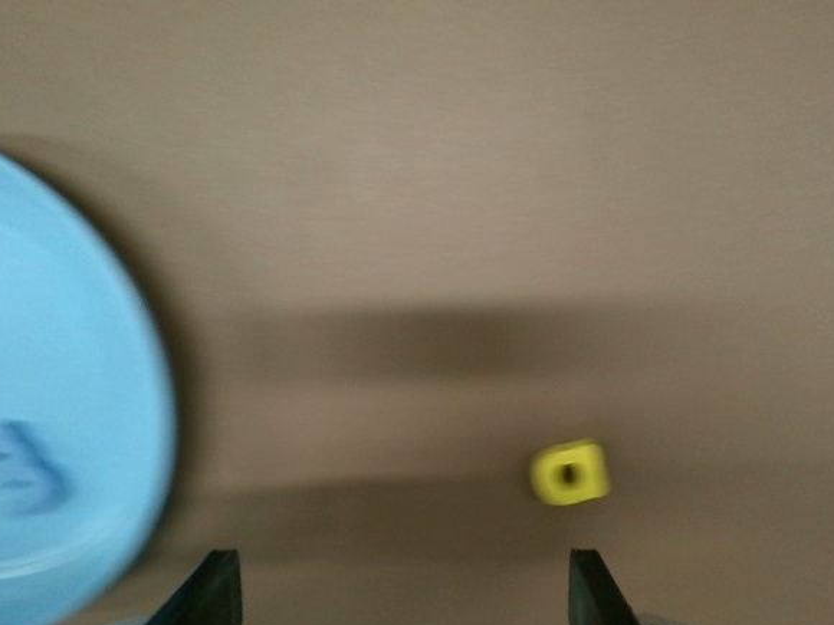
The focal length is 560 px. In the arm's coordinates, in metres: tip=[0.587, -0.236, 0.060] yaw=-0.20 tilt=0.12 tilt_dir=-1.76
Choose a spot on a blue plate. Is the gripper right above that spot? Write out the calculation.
Blue plate: at (63, 361)
Going straight down, the gripper lands at: (416, 466)
Offset right in the image ≈ -0.136 m
Offset up in the image ≈ 0.049 m
Image right, in the arm's axes = (cos(yaw), sin(yaw)) = (cos(-0.20), sin(-0.20)) = (0.980, -0.199)
Image up, in the arm's axes = (-sin(yaw), cos(yaw)) = (0.199, 0.980)
Move = offset right × image right + offset up × image up = -0.136 × (0.980, -0.199) + 0.049 × (0.199, 0.980) = (-0.124, 0.075) m
Goal = tip + move = (0.587, -0.236) + (-0.124, 0.075) = (0.463, -0.161) m
Length of the move = √((-0.124)² + 0.075²) = 0.145 m
Lined up (within 0.02 m)? 0.145 ≥ 0.02, so no
